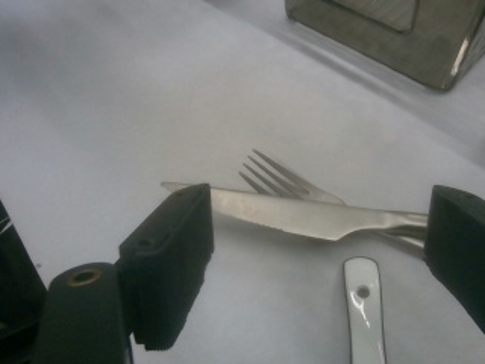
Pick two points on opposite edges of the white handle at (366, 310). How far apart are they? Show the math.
True size ≈ 1.4 cm
Endpoints: (350, 312), (381, 309)
Apparent size = √((381 - 350)² + (312 - 309)²) = 31 px
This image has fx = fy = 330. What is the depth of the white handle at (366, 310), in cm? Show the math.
Distance from the camera = focal length × true size / apparent size = 330 × 1.4 / 31 = 14.9 cm
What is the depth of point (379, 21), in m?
0.213
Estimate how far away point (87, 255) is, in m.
0.184
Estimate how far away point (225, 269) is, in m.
0.173
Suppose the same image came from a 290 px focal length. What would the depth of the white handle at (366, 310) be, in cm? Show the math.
Distance from the camera = focal length × true size / apparent size = 290 × 1.4 / 31 = 13.1 cm
